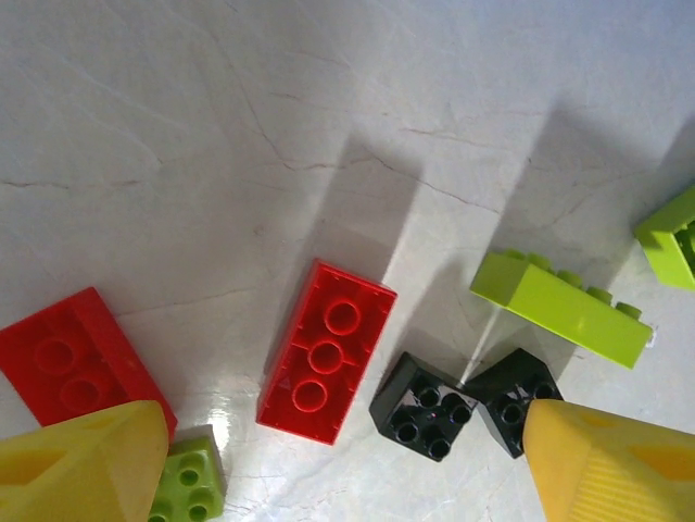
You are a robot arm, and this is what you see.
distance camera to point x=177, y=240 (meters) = 0.16
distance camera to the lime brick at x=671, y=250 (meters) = 0.18
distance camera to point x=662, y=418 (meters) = 0.21
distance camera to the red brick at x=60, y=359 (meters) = 0.14
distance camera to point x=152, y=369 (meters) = 0.17
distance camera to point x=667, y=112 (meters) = 0.19
